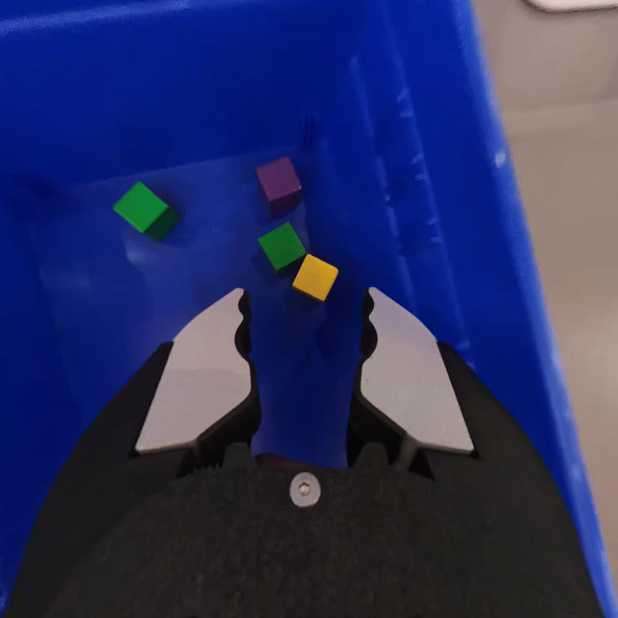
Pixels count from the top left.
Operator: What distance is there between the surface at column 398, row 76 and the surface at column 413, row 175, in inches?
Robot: 1.4
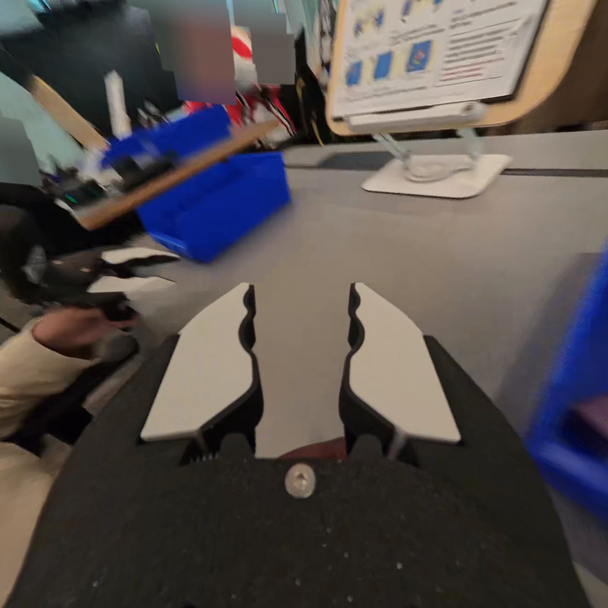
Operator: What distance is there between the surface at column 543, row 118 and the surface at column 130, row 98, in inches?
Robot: 157.0
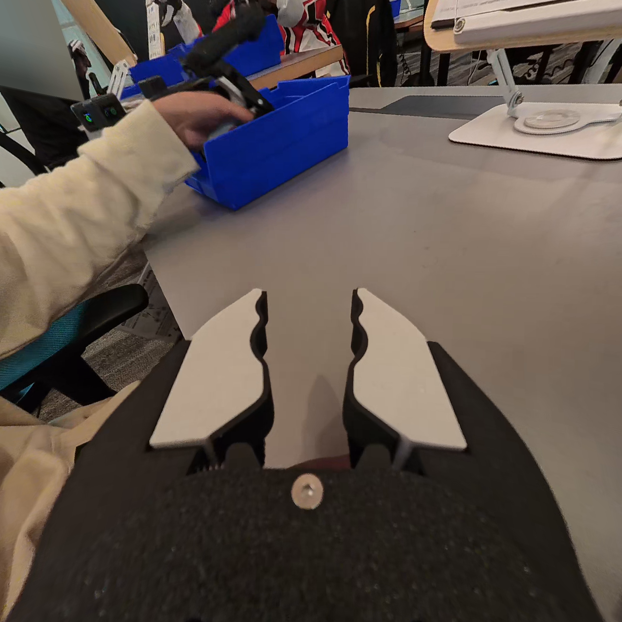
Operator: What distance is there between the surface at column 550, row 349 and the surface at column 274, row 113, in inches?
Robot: 16.8
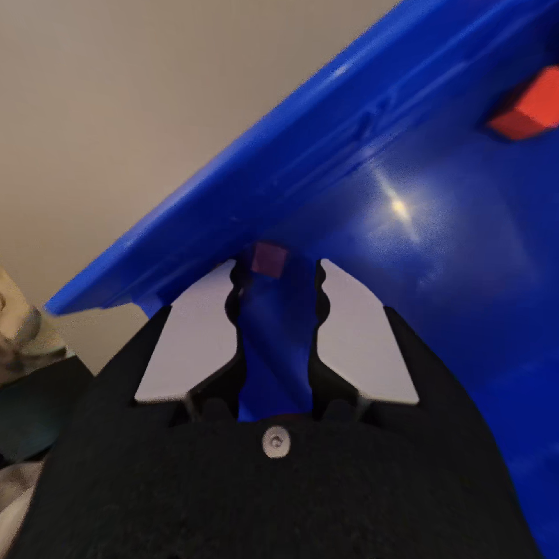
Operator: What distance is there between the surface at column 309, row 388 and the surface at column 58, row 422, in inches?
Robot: 13.4
